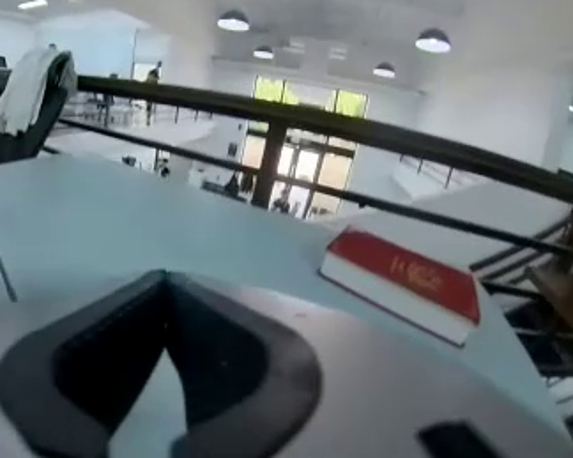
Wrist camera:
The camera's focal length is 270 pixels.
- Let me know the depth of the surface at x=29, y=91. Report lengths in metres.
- That's 0.61 meters.
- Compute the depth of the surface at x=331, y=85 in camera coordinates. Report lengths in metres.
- Looks like 5.77 meters.
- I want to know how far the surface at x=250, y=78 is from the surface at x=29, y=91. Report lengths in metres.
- Estimated: 5.85 meters.
